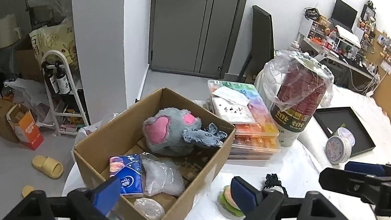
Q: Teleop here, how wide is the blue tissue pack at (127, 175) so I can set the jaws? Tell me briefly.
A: About 5.0 cm.
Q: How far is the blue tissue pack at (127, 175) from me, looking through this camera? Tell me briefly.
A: I'd say 30.6 cm.
